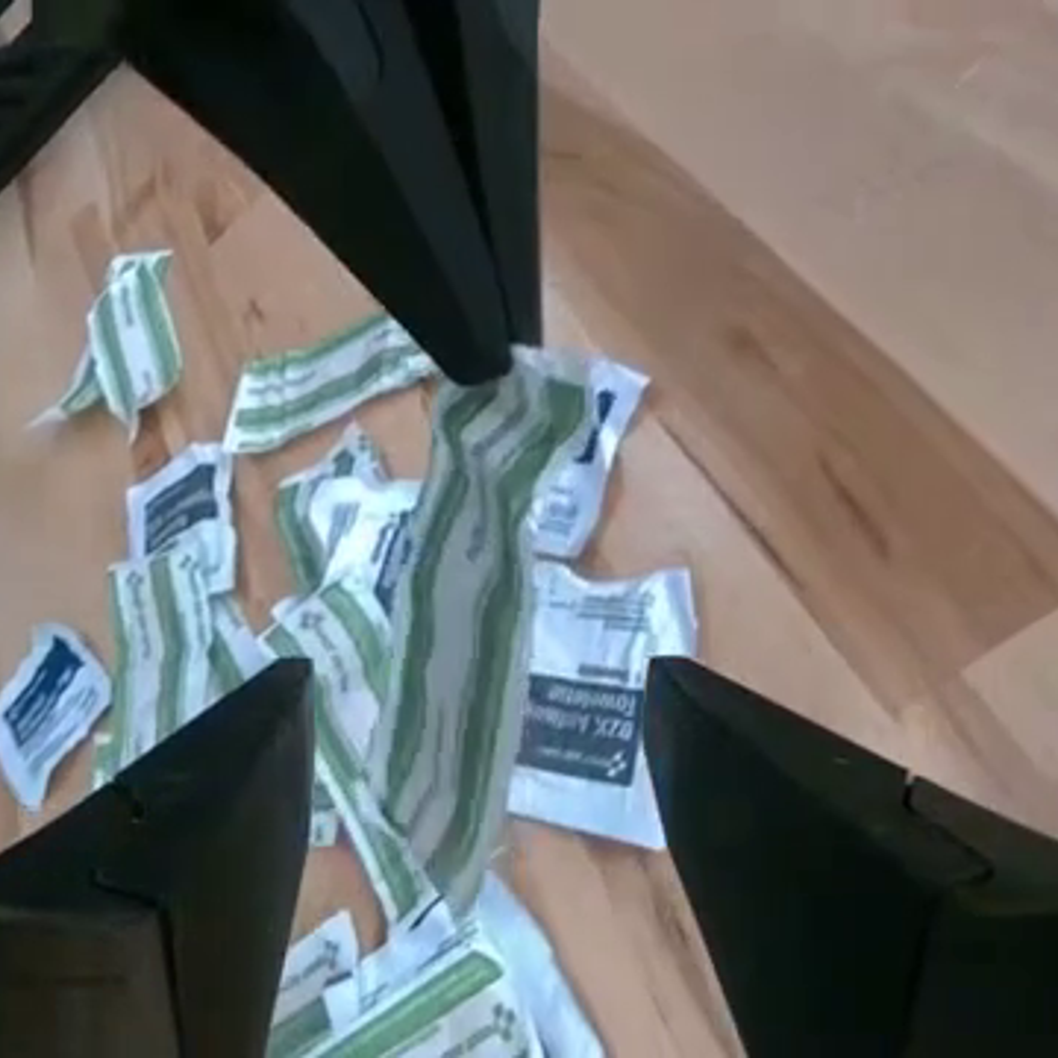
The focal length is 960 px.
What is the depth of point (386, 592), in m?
0.235
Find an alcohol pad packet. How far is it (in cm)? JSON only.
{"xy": [609, 621], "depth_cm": 20.5}
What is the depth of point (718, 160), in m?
0.239
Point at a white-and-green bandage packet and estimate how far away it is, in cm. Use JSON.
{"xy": [310, 383], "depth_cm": 29.4}
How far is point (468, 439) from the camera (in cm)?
14.0
